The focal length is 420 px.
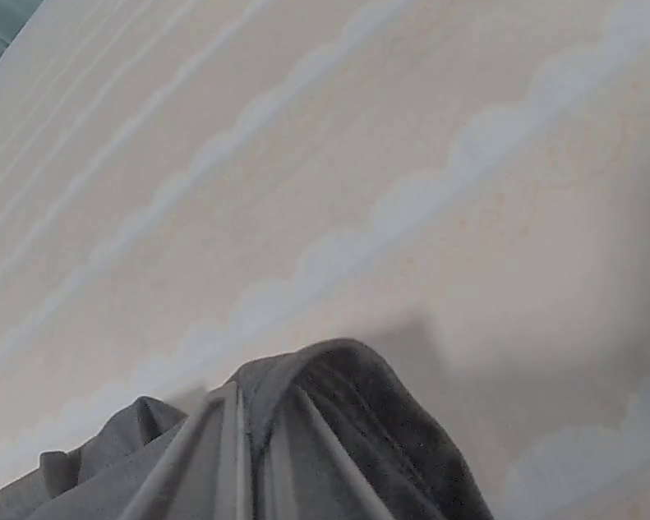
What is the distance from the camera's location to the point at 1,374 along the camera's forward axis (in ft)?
0.753

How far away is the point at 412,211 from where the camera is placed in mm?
120

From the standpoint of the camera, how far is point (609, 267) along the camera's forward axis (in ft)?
0.294

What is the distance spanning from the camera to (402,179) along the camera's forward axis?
0.124 metres

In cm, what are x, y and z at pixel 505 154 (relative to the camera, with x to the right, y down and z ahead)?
(4.9, -2.6, 10.9)

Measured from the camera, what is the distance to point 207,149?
0.179m

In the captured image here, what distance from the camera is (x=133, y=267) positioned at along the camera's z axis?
182 mm

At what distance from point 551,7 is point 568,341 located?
95 millimetres

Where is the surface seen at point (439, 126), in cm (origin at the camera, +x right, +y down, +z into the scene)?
(3.5, -3.8, 12.2)

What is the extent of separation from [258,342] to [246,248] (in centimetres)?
3.4

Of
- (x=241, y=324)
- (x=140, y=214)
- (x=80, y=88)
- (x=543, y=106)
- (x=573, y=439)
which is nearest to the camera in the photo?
(x=573, y=439)

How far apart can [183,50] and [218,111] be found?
7.7cm

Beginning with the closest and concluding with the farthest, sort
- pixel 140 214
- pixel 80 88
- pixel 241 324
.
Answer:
1. pixel 241 324
2. pixel 140 214
3. pixel 80 88

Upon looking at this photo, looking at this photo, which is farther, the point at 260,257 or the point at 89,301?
the point at 89,301

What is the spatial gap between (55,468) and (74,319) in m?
0.085

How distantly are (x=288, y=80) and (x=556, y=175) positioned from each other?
0.110m

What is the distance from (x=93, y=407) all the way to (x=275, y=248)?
11.3cm

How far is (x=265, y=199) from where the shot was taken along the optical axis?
15.1cm

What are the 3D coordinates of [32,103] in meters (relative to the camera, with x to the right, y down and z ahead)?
(-0.350, -0.178, 0.410)

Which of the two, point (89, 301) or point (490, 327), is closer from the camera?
point (490, 327)

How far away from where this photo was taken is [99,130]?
0.255 meters

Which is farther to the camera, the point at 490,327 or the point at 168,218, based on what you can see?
the point at 168,218

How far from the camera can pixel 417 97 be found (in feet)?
0.421
